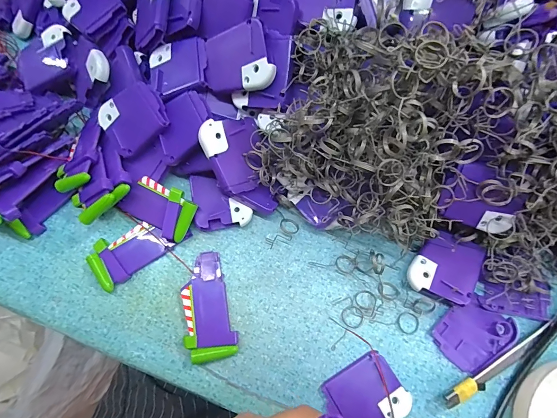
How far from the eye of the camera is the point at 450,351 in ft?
0.878

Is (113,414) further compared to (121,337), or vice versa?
(113,414)

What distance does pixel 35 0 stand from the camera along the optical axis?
1.126 ft

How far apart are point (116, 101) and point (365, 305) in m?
0.286

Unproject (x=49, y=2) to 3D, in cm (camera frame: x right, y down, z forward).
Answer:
(-22.8, -20.6, 33.2)

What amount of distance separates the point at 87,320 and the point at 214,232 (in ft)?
0.438

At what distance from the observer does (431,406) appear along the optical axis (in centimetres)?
25.8

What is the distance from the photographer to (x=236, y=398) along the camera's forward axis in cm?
26.4

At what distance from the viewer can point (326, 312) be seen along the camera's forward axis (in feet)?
0.929

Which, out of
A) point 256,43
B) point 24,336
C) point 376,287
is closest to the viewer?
point 256,43

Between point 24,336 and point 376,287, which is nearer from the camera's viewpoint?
point 376,287

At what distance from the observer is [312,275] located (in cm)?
29.3

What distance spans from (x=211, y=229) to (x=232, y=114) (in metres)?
0.107

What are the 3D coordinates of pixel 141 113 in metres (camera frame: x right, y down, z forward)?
(-0.118, -0.082, 0.283)

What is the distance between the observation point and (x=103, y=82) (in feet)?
0.997

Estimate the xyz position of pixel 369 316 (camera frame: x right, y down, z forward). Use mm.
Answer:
(80, 94, 281)

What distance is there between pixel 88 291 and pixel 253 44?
255mm

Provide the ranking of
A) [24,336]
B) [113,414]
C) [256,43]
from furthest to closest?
[24,336] > [113,414] > [256,43]

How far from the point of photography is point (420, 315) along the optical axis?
279 millimetres

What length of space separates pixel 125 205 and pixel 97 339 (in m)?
0.120

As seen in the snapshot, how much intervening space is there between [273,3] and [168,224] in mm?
203

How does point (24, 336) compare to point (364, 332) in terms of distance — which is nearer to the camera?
point (364, 332)

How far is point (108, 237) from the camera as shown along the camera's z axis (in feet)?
0.998
